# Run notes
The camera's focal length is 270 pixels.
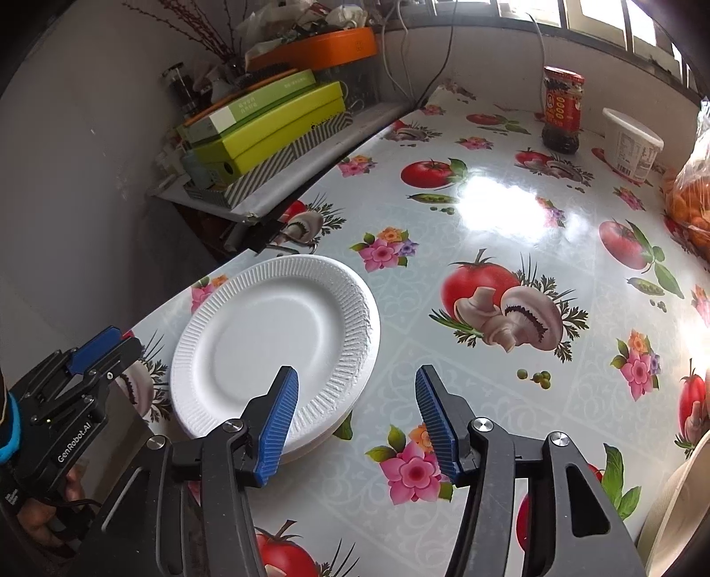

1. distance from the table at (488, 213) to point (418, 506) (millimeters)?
255 mm
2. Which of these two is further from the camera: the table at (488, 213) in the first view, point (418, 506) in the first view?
the table at (488, 213) in the first view
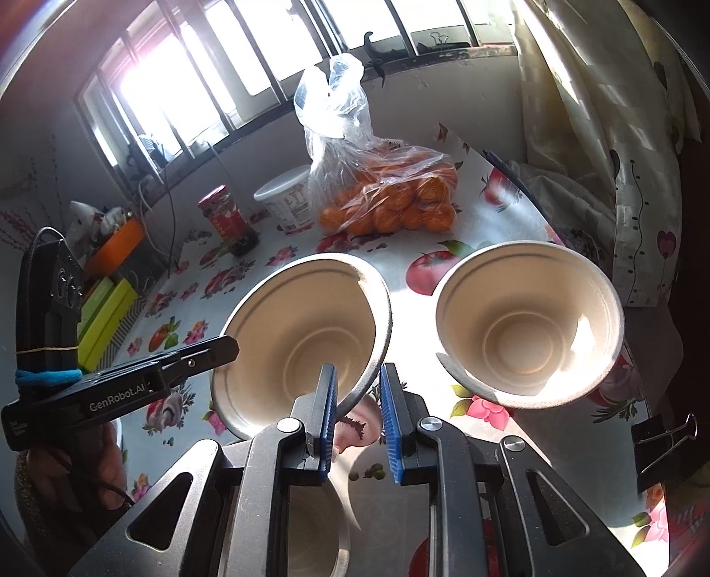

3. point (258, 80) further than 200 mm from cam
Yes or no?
yes
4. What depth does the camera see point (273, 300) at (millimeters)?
203 mm
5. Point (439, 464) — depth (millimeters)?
62 mm
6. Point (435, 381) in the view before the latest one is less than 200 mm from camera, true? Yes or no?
yes
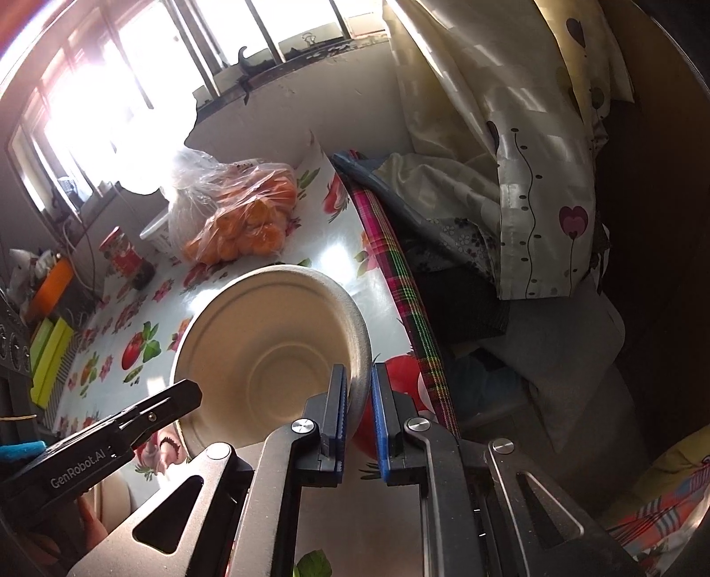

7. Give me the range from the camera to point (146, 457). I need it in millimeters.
179 mm
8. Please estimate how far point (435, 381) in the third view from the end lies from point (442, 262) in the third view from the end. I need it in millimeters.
139 mm
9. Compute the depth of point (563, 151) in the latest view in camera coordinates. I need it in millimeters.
207 mm
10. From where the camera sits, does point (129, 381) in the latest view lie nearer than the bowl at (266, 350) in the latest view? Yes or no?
no
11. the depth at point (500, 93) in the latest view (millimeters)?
216 mm
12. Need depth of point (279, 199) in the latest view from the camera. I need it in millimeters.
303 mm
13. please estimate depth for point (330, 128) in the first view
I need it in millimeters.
458 mm
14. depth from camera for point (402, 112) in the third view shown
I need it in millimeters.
438 mm
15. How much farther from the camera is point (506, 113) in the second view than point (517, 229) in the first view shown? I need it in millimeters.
179 mm
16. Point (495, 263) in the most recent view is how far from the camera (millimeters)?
355 mm
